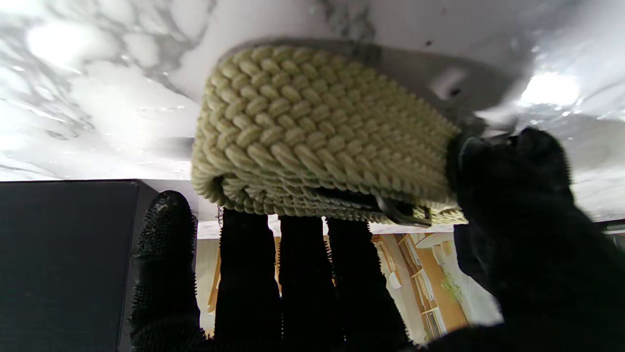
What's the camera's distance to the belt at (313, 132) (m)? 0.055
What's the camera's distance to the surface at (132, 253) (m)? 0.148
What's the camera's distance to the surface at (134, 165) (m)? 0.136
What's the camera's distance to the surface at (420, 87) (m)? 0.087
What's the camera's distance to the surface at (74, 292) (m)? 0.136
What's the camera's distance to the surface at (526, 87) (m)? 0.090
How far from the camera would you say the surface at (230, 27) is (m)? 0.061
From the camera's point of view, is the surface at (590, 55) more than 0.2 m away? no
